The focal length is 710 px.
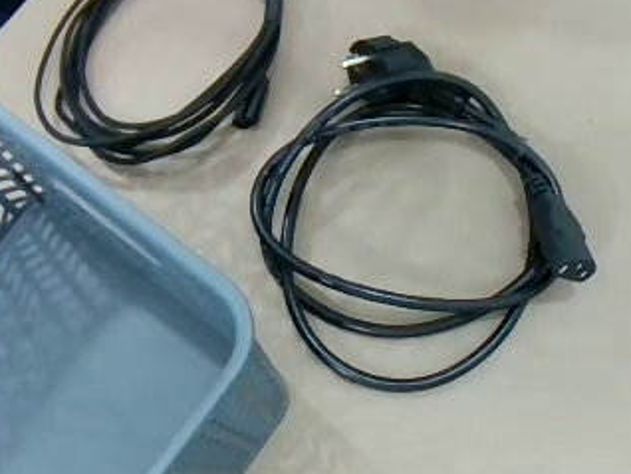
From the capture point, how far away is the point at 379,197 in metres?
0.381

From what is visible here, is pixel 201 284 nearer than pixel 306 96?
Yes

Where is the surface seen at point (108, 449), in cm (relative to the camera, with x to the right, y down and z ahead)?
(-11.1, 10.7, 35.2)

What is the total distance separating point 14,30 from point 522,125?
35.0 centimetres

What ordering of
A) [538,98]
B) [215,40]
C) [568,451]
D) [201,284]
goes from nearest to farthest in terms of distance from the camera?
1. [201,284]
2. [568,451]
3. [538,98]
4. [215,40]

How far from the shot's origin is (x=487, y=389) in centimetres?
33.6

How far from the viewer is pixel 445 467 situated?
0.325m

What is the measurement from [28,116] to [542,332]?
1.113 feet

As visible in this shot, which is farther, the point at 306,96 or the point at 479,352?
the point at 306,96

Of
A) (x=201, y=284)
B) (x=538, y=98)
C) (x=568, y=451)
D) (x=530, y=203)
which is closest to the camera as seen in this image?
(x=201, y=284)

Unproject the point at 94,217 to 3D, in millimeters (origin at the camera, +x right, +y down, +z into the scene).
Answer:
(-101, -11, 316)

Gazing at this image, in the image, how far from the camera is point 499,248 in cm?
36.1

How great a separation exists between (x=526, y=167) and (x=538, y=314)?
0.076 m

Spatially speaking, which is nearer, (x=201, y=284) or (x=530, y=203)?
(x=201, y=284)

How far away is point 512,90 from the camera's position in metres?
0.395

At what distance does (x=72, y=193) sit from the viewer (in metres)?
0.300

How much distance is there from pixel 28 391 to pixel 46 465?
0.042 meters

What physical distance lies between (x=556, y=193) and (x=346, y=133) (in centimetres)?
12.2

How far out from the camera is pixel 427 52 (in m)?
0.411

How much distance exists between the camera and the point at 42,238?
0.401 meters

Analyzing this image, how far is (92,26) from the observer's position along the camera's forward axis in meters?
0.452

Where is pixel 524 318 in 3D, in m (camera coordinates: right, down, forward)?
(0.105, 0.040, 0.346)

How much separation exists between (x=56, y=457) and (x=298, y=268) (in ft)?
0.542
